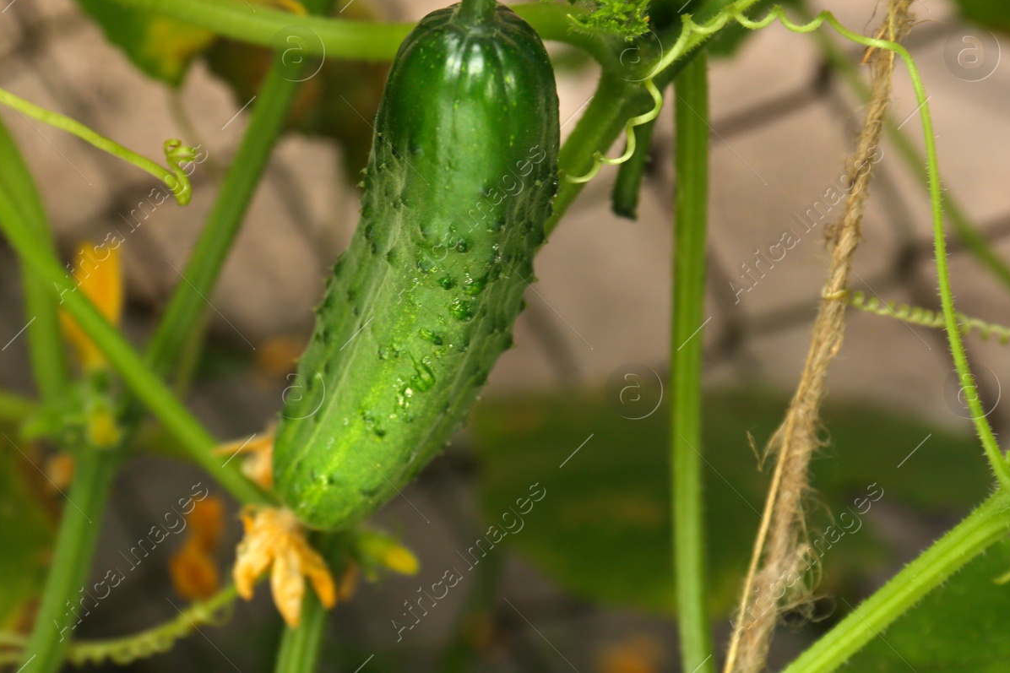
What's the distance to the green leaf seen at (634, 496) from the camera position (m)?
0.466 m.
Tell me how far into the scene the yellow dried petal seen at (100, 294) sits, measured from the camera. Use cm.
36.5 cm.
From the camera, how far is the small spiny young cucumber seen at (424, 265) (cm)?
28.0 cm.
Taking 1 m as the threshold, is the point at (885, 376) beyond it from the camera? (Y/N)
N.
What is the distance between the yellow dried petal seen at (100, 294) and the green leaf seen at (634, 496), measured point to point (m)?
0.172 m.
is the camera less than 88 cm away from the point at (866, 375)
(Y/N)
Y.
